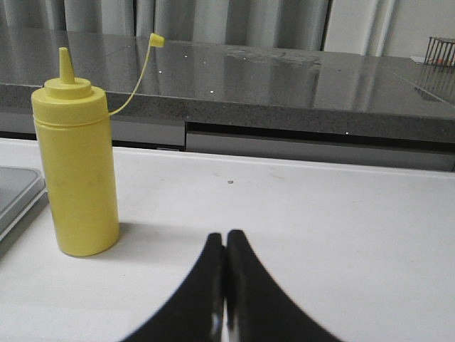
What forward advance puts the fingertips level with the bottle at x=72, y=117? Use centimetres.
=> 18.9
How far does the scale at x=23, y=187 sit to either side of the jaws? Use centimetres. Count left as positive.
=> 23.6
For alignment with the bottle at x=72, y=117, how should the TCP move sideways and vertically in the tool frame? Use centimetres. Positive means left and up.
=> [13.2, 0.3]
If we only count the gripper's forward direction, how far is the scale at x=23, y=187 from the fingertips? Use centimetres.
=> 26.9
